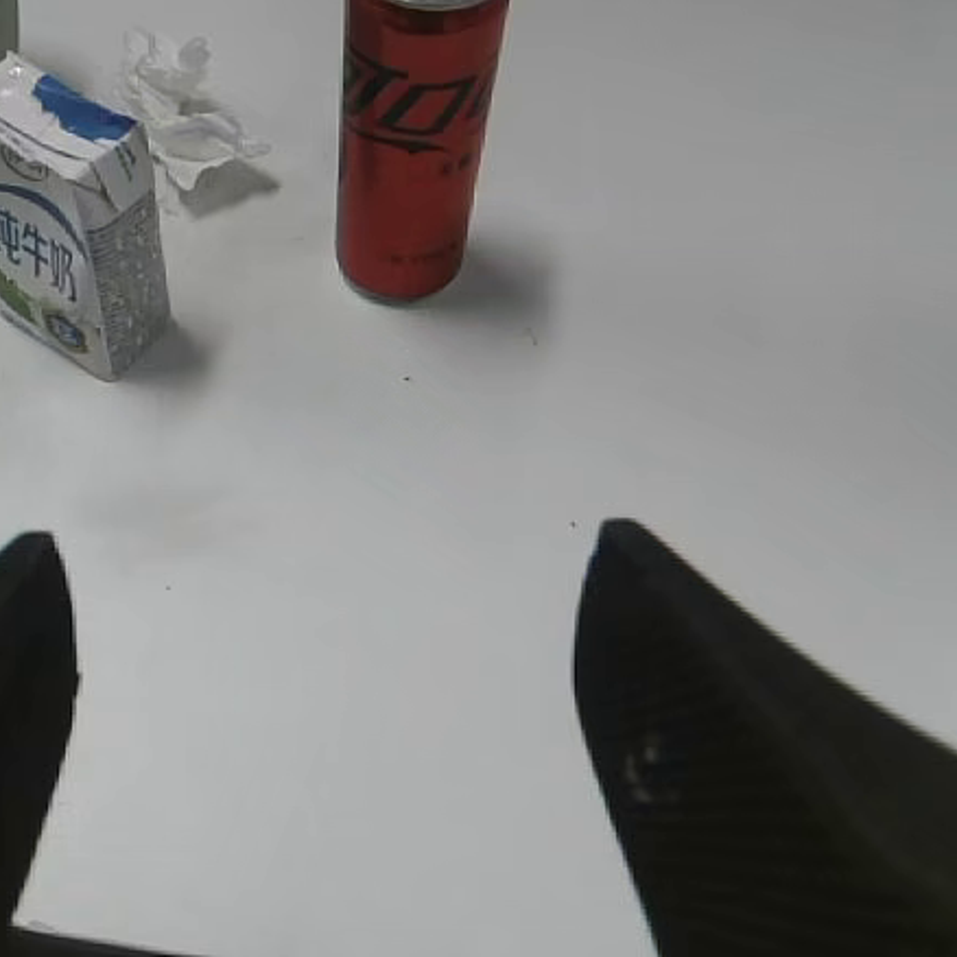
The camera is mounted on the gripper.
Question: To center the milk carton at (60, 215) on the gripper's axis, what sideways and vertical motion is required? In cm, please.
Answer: left 8.9 cm and down 2.4 cm

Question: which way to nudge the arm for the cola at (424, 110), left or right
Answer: right

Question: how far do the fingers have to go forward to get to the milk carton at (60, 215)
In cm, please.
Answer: 26.4 cm

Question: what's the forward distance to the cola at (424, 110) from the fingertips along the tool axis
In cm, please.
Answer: 28.4 cm

